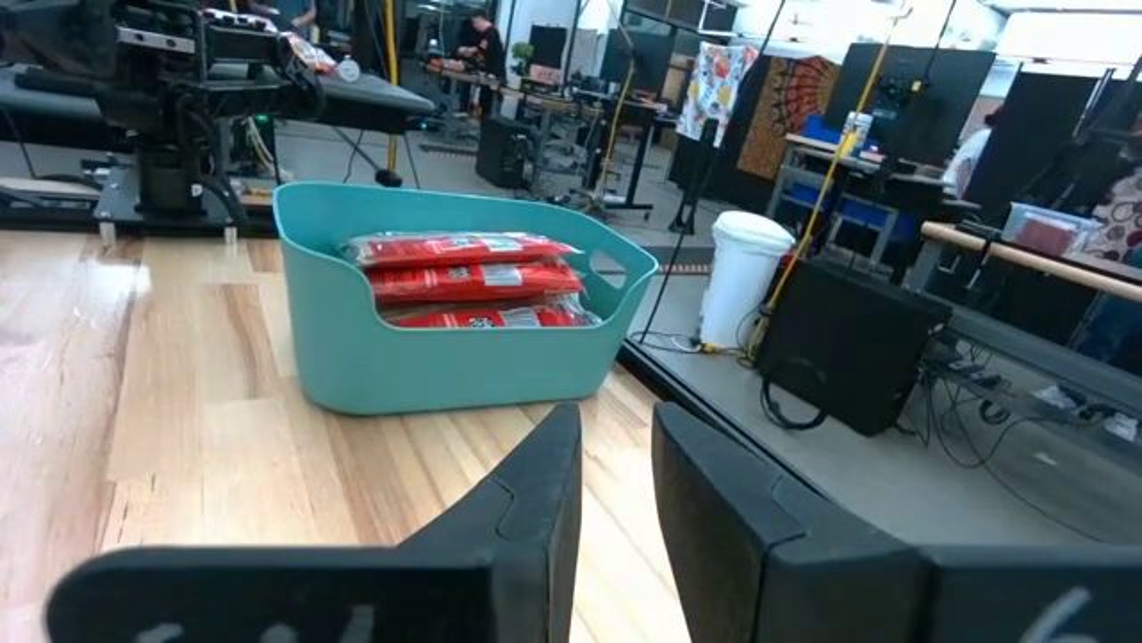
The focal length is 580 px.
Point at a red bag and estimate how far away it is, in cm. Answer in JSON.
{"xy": [441, 249], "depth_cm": 43.4}
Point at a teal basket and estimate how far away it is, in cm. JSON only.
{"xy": [379, 368], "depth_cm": 37.2}
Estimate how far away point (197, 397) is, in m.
0.380
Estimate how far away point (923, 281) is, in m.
2.500
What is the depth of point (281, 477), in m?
0.331
